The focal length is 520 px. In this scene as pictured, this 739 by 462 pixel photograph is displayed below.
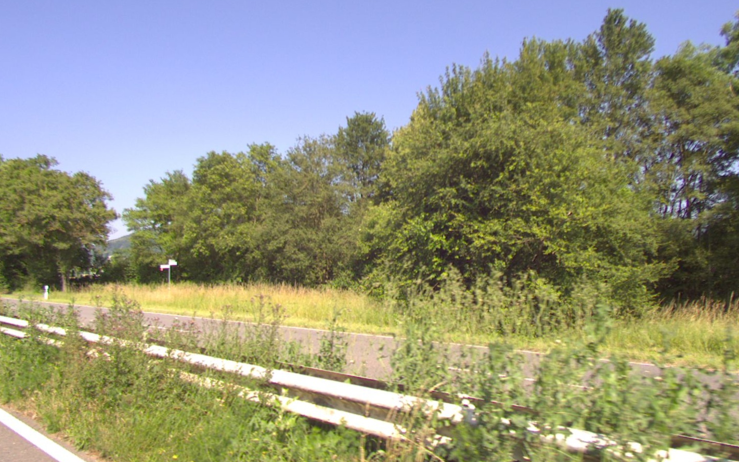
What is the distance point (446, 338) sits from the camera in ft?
44.3

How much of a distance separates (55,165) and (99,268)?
15.2 meters

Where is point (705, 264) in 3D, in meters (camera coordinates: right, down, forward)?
(13.48, 1.30, 20.56)

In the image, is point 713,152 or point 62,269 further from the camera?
point 62,269

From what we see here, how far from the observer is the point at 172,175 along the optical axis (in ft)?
168

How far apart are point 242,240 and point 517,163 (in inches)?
1083

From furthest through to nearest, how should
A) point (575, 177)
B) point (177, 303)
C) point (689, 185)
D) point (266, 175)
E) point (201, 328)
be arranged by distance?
point (266, 175), point (177, 303), point (689, 185), point (201, 328), point (575, 177)

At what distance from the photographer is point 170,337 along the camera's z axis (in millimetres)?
13659

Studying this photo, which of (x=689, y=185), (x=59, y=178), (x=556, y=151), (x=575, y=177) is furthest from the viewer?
(x=59, y=178)

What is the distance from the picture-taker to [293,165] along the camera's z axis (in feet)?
117

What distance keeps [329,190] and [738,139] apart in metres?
22.2

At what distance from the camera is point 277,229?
35.7 metres

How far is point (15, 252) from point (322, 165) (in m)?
36.0

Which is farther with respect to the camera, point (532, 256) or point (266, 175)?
point (266, 175)

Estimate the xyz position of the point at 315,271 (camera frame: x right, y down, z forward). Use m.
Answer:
(-4.21, 3.12, 40.45)

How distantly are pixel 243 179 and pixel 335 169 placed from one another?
10698mm

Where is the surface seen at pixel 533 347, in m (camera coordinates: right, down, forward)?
(3.81, 2.64, 11.89)

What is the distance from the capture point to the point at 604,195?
13.7m

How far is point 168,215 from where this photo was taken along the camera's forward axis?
48.8 metres

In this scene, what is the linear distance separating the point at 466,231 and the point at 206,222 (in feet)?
99.4

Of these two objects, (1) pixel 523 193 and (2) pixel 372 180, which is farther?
(2) pixel 372 180

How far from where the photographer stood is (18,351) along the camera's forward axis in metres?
8.27

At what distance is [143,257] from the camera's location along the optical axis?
53.2 meters
